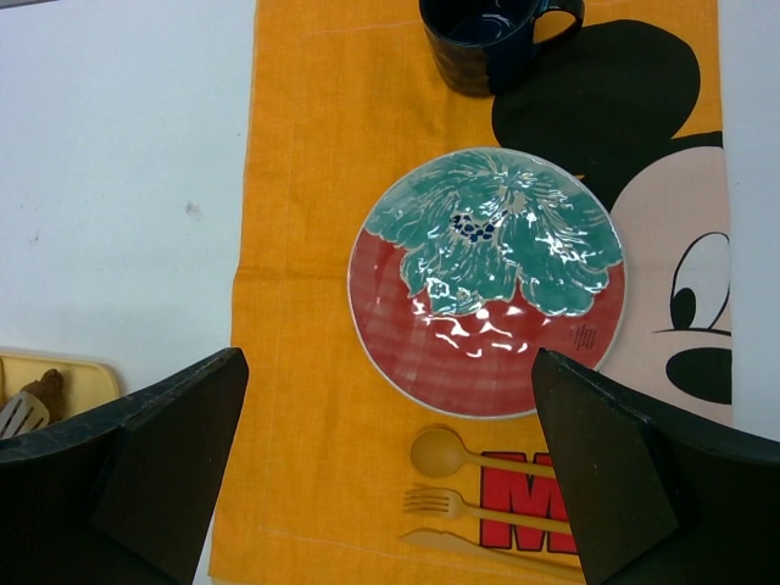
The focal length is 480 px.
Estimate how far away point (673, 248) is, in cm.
37.3
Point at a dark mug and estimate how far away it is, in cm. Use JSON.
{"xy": [475, 63], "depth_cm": 37.1}
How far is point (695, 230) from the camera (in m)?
0.371
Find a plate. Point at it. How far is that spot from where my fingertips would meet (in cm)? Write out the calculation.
Where the fingertips would meet: pixel (385, 357), depth: about 14.9 cm
Plate: pixel (485, 261), depth: about 39.7 cm
Ahead = object depth - fingertip depth = 39.7 - 14.9 = 24.8 cm
Right of the fingertips: about 8.2 cm
Down from the fingertips: about -4.5 cm
Straight-line distance = sqrt(ahead^2 + right^2 + down^2) = sqrt(24.8^2 + 8.2^2 + (-4.5)^2) = 26.5 cm
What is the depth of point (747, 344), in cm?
35.5
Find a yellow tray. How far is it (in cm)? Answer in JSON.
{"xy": [90, 383], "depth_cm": 47.7}
